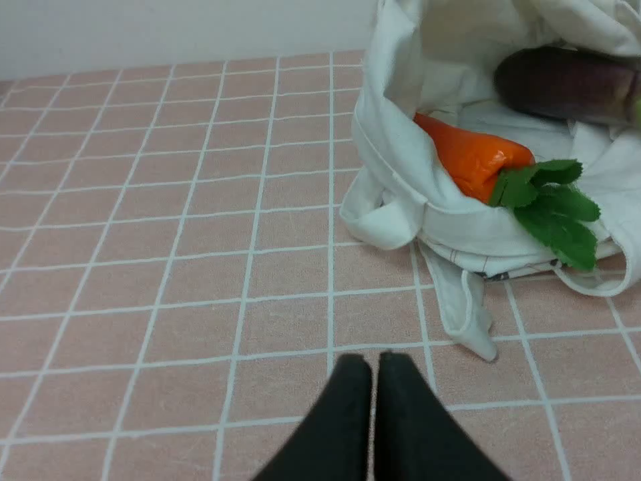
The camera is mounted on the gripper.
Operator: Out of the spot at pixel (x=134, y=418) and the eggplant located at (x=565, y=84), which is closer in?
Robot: That's the spot at pixel (x=134, y=418).
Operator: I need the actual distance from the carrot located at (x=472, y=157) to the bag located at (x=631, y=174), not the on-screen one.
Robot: About 4.2 inches apart.
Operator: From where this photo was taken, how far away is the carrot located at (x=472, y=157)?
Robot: 12.1 inches.
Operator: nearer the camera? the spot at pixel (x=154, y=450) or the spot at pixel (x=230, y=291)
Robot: The spot at pixel (x=154, y=450) is closest.
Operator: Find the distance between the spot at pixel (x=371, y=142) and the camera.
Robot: Roughly 11.5 inches.
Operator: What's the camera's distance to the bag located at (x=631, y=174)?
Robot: 13.3 inches from the camera.
